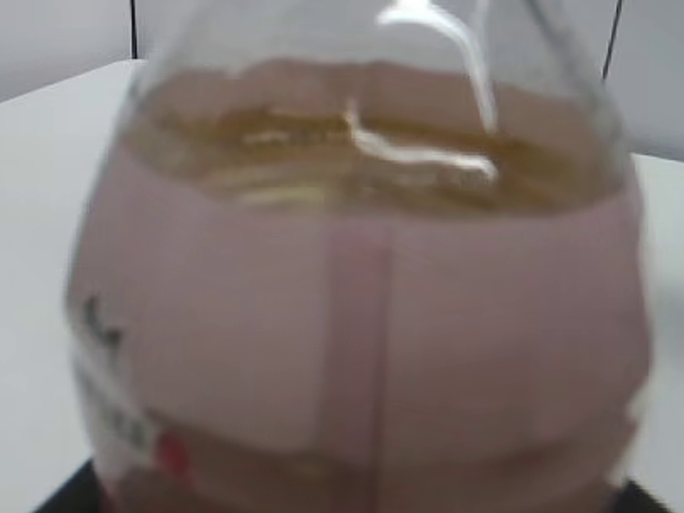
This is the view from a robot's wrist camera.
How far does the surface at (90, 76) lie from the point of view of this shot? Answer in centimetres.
In this image, the depth of the surface at (90, 76) is roughly 58.6 cm.
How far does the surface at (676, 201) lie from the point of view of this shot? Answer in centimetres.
In this image, the depth of the surface at (676, 201) is roughly 46.0 cm.
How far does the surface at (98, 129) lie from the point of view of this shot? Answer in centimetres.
In this image, the depth of the surface at (98, 129) is roughly 50.3 cm.
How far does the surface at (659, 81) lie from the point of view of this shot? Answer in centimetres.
In this image, the depth of the surface at (659, 81) is roughly 50.6 cm.
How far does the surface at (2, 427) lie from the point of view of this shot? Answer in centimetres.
In this image, the depth of the surface at (2, 427) is roughly 27.1 cm.
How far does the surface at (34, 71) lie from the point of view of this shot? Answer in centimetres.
In this image, the depth of the surface at (34, 71) is roughly 61.1 cm.
